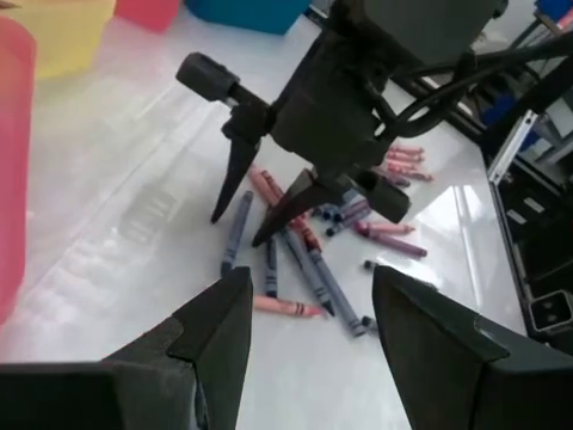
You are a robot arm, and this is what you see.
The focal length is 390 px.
Operator: Suppose a grasp at the current spot misses the blue-grey crayon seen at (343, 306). Seen from the camera, which side of the empty grasp is the blue-grey crayon on, right or left?
Robot: right
Operator: If the next step is backing off from the blue-grey crayon, which way, right or left in the camera image, should the gripper head?
Robot: left
